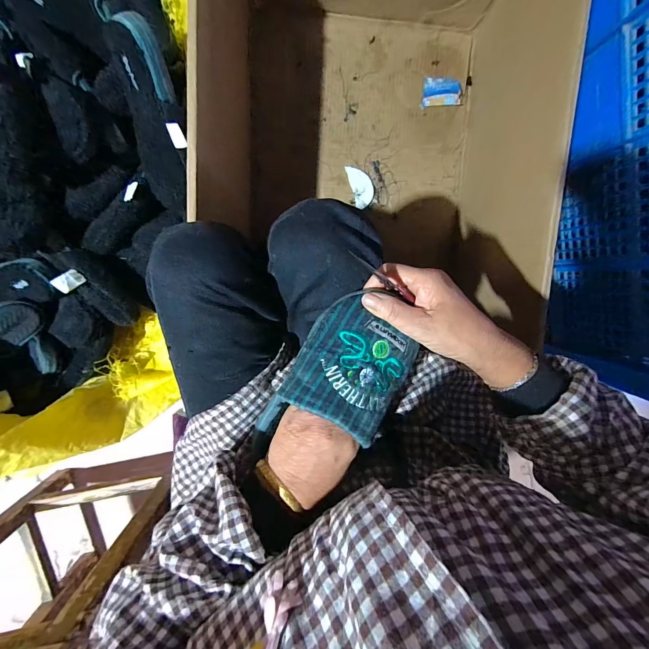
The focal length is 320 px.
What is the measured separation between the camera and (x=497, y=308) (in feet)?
1.753

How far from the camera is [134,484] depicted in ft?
2.120

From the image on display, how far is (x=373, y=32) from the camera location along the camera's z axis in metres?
0.649

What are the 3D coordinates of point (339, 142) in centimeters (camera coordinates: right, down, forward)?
(3.2, -38.7, 67.7)

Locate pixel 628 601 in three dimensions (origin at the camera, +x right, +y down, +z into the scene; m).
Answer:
(0.144, 0.131, 0.151)

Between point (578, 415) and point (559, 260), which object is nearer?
point (578, 415)

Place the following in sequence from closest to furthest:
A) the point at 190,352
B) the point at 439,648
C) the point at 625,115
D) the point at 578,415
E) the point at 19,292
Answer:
the point at 439,648
the point at 578,415
the point at 190,352
the point at 625,115
the point at 19,292

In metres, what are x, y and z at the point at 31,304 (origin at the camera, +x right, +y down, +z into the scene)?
(-0.496, -0.033, 0.541)

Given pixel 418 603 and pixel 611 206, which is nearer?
pixel 418 603

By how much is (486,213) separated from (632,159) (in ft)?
0.673

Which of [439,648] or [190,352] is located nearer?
[439,648]

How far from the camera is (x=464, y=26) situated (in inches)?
25.16

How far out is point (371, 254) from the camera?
1.036 ft

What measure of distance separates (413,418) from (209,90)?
487mm

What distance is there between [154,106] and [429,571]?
1.721 feet

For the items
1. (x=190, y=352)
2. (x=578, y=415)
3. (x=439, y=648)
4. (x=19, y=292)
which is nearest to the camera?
(x=439, y=648)

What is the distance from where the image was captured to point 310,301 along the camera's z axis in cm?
31.4

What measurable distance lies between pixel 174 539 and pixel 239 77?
2.418 ft

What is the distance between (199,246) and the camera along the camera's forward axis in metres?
0.283

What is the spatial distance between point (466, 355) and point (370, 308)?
0.282 ft

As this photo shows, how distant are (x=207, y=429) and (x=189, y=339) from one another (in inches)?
4.06

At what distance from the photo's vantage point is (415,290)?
0.879 feet

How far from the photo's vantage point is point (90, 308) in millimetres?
567
